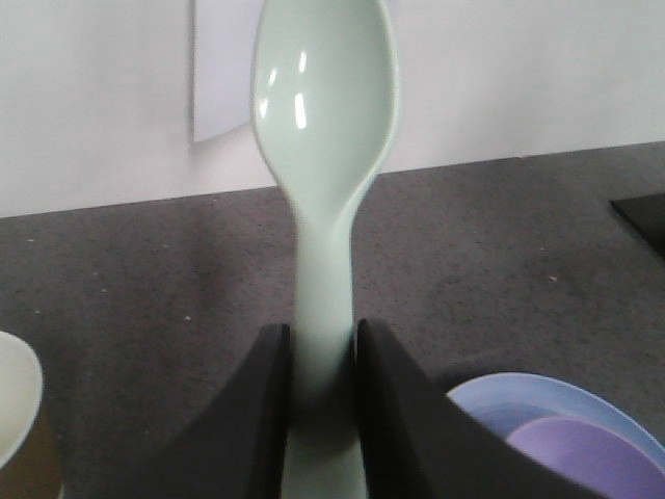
**Question:** In terms of depth, which comes first from the camera: the spot at <480, 141> or the spot at <397, 316>?
**Answer:** spot at <397, 316>

**Question:** In terms of depth, which comes first from the camera: the spot at <236, 114> or the spot at <276, 389>?
**Answer:** spot at <276, 389>

**Question:** In terms of depth, which comes first from the camera: the spot at <443, 372> or the spot at <417, 276>?
**Answer:** spot at <443, 372>

